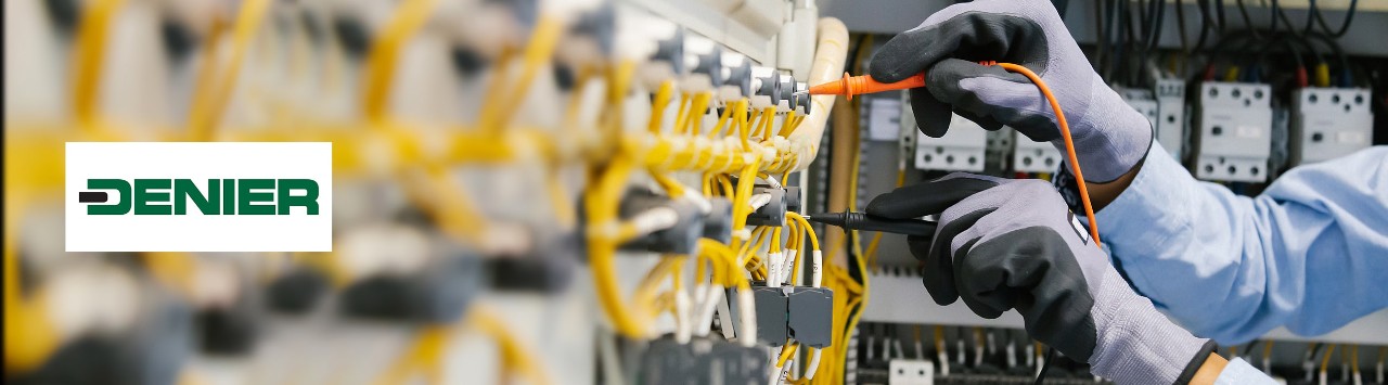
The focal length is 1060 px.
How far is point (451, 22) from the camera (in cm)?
16.6
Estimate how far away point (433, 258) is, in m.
0.161
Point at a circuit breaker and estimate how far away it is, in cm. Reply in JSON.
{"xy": [1233, 132], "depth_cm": 89.1}
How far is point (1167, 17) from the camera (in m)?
0.903
